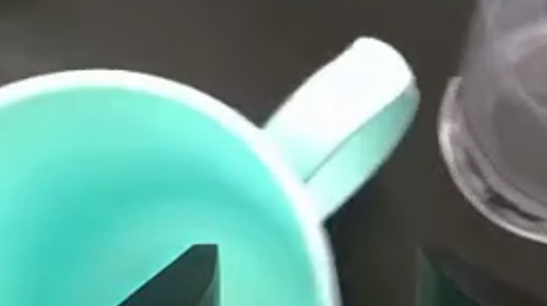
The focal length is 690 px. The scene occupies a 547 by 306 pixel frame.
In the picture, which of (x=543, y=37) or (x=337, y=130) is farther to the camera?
(x=543, y=37)

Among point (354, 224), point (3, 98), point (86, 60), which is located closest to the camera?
point (3, 98)

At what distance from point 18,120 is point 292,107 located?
0.051 metres

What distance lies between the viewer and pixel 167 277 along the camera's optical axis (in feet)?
0.297

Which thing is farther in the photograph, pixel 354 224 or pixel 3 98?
pixel 354 224

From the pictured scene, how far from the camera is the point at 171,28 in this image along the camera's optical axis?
0.222m

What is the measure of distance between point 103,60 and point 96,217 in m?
0.083

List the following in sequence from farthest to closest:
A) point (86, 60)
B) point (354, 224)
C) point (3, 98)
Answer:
point (86, 60), point (354, 224), point (3, 98)

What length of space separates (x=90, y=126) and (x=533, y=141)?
3.58 inches

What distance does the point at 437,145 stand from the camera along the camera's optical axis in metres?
0.206

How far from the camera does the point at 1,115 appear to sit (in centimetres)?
12.2

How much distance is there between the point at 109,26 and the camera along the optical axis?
22.4cm

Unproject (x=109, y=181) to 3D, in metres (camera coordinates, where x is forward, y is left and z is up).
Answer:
(0.145, 0.035, -0.006)

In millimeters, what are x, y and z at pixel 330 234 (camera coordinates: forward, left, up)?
(202, -17, -24)

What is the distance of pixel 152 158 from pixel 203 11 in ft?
0.313

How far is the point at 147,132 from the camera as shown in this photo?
0.432 feet

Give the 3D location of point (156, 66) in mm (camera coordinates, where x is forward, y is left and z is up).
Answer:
(219, 37, 27)

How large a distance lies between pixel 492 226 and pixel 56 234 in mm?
121

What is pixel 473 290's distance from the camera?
0.087m

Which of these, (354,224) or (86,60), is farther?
(86,60)

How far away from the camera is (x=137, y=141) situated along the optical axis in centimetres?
13.4

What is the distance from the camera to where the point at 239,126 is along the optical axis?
11.3 cm

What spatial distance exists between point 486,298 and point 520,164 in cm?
8.4
